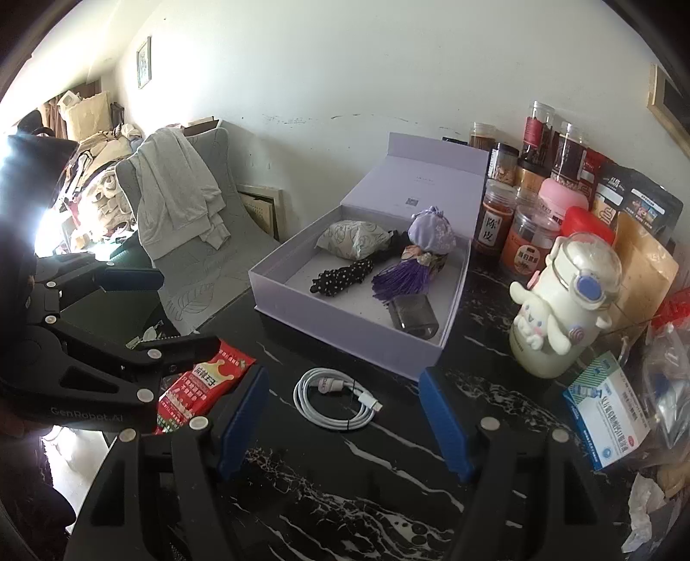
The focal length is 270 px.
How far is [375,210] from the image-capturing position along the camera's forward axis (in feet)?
1.349

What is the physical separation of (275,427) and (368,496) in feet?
0.340

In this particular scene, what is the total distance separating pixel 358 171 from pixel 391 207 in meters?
0.369

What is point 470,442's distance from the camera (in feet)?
0.220

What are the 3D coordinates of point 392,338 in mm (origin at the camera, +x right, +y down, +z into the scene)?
(45, 36, 235)

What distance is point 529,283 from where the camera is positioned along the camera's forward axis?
9.35 inches

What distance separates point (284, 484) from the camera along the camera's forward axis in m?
0.177

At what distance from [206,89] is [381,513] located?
4.708ft

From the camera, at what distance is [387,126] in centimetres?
57.6

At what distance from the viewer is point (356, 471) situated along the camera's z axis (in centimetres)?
18.9

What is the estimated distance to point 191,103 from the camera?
89.0 cm

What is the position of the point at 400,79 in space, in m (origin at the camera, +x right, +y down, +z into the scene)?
(0.141, -0.537, 0.475)

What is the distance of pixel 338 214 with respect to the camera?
43.3cm

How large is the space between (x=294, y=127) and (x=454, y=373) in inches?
32.85

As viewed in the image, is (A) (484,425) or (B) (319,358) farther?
(B) (319,358)

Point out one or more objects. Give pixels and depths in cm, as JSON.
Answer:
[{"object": "white cartoon-dog bottle", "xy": [560, 311], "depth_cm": 18.7}, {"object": "patterned pouch", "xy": [352, 240], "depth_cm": 37.4}, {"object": "black dotted scrunchie", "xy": [340, 276], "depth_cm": 33.7}, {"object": "small grey tin", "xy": [413, 317], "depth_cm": 27.4}, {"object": "jars", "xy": [530, 241], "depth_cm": 33.3}, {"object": "purple tasselled sachet", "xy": [411, 258], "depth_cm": 34.4}]

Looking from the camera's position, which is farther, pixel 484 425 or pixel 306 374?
pixel 306 374

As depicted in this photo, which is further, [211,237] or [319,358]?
[211,237]
